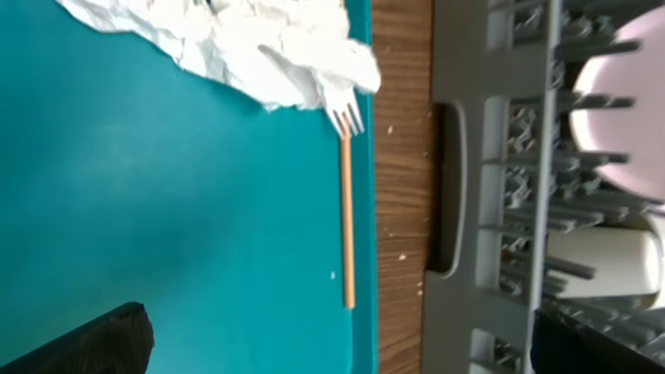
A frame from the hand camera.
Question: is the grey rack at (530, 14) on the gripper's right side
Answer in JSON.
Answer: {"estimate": true}

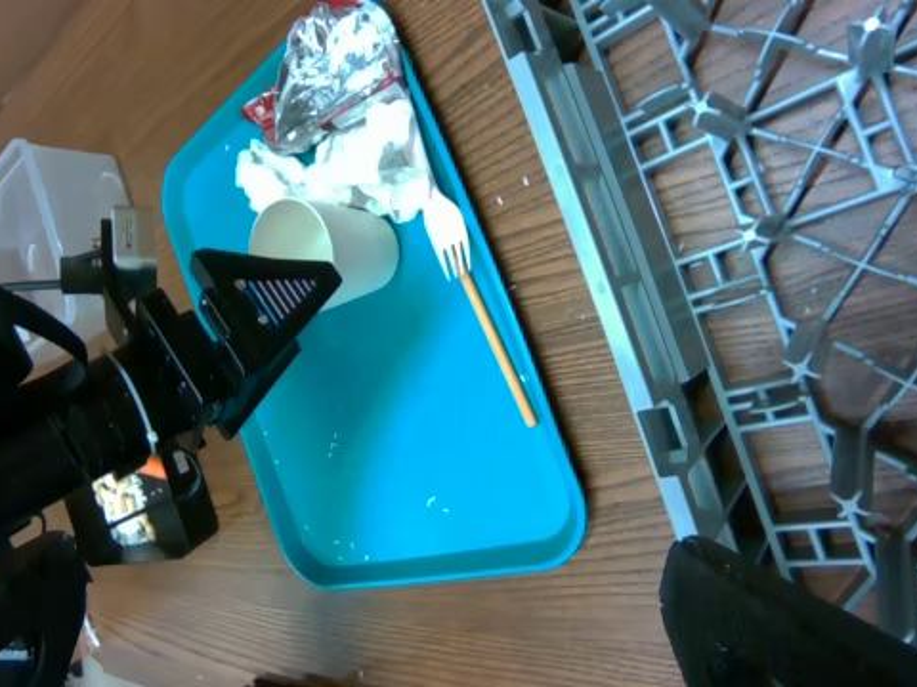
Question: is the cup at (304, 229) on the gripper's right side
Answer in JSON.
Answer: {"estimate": false}

